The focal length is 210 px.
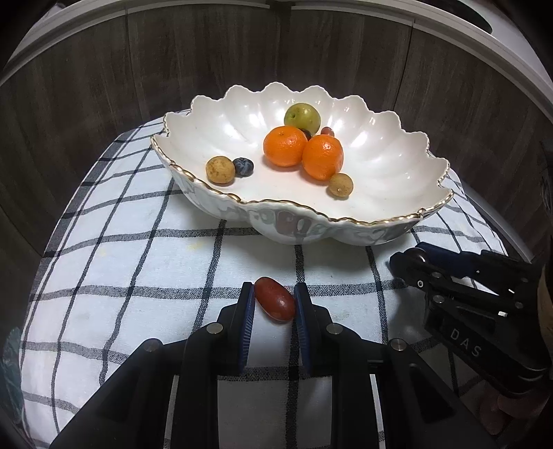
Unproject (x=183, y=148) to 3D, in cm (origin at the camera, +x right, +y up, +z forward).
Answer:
(-8.7, 8.4, 18.0)

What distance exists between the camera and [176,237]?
0.161 metres

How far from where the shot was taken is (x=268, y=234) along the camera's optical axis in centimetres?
12.0

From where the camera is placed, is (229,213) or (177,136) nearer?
(229,213)

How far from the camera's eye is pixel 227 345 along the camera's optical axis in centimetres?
7.1

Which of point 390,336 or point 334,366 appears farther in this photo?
point 390,336

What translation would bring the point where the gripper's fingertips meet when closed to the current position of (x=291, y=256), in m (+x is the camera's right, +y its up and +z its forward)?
(0.014, 0.019, 0.026)

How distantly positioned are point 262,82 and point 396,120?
496 millimetres

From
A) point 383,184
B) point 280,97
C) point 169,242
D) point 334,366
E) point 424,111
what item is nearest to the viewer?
point 334,366

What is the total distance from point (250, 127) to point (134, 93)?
1.005 ft

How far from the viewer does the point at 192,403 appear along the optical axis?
4.1 centimetres

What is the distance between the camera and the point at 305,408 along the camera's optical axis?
88 millimetres

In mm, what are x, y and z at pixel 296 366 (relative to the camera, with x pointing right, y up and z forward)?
(13, -77, 106)

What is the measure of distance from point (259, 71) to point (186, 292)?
64.6 centimetres

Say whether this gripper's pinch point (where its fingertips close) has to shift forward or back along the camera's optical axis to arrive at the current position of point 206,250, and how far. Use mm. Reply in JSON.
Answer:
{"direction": "forward", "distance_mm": 26}

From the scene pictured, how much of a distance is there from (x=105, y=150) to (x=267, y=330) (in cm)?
35.1

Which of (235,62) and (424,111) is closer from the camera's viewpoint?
(424,111)

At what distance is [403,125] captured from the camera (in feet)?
1.306

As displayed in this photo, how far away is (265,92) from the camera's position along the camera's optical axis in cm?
25.8

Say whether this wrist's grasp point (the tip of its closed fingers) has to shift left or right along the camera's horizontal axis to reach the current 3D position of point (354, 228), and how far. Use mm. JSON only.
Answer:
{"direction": "right", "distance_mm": 41}

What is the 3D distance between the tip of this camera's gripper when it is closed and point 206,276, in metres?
0.048

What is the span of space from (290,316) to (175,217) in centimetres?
13.0

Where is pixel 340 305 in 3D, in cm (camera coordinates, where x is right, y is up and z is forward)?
(4.6, -4.8, 13.2)

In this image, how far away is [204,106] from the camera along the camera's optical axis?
0.217m

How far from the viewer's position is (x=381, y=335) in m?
0.117

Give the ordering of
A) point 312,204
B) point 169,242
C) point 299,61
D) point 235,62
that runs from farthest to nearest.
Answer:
point 299,61
point 235,62
point 312,204
point 169,242

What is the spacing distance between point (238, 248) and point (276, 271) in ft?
0.111
